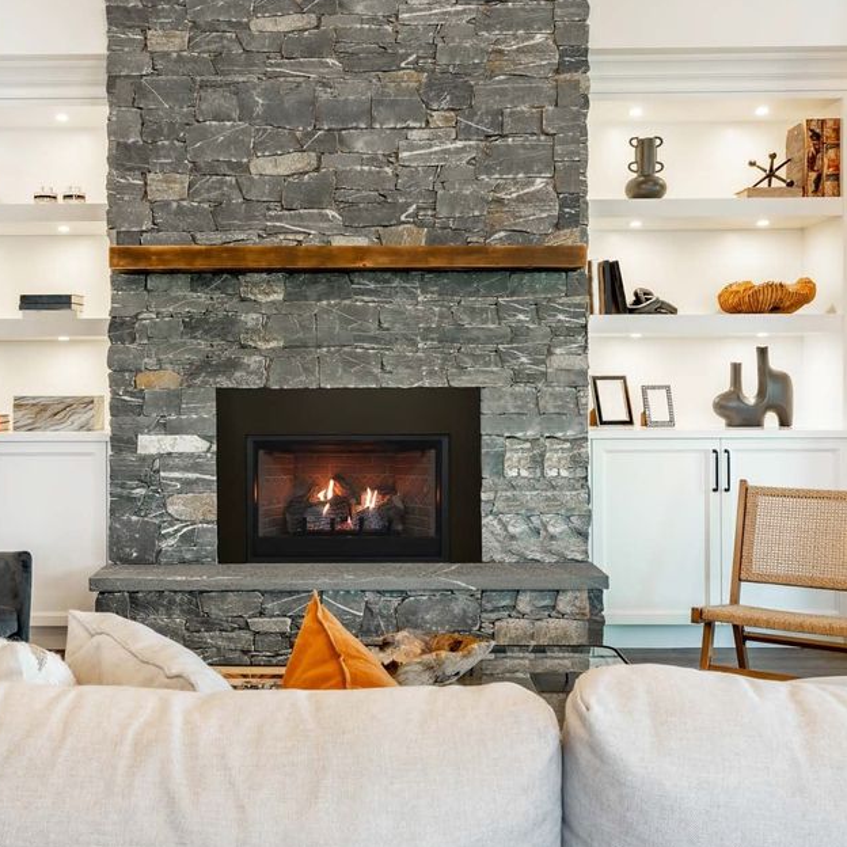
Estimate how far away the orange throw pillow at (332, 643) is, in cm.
121.7
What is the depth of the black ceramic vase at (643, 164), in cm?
397.3
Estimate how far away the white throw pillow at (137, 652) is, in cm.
119.9
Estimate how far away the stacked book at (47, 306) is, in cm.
397.5
